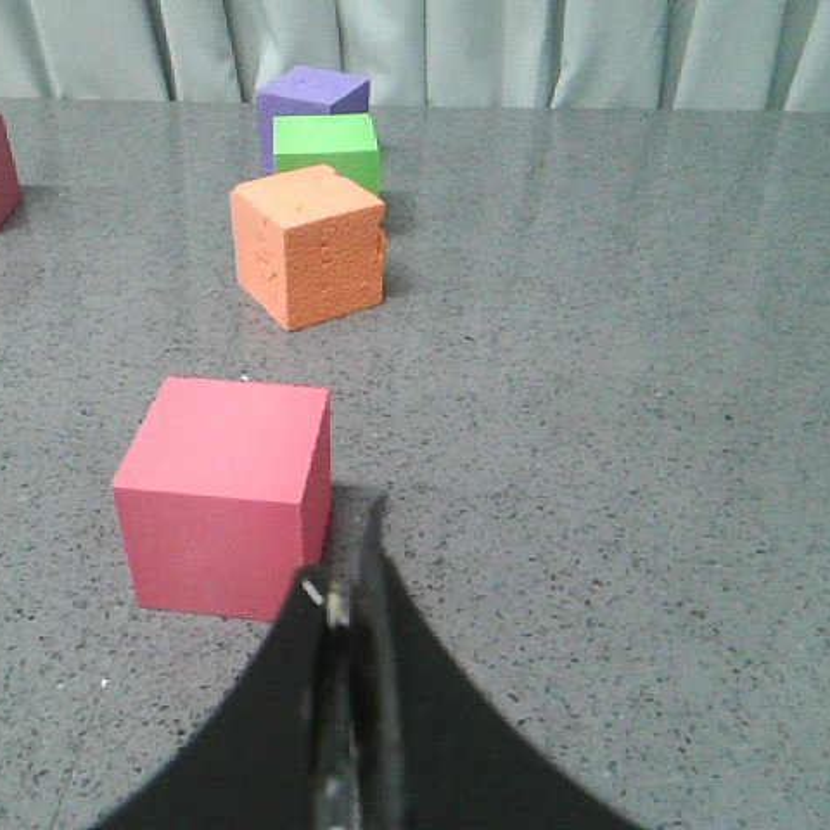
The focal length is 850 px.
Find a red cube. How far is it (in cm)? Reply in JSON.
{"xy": [222, 485], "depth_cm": 27.0}
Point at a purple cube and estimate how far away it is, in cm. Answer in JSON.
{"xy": [306, 90], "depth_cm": 58.0}
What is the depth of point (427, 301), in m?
0.472
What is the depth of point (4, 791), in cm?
25.4
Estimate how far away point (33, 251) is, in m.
0.527
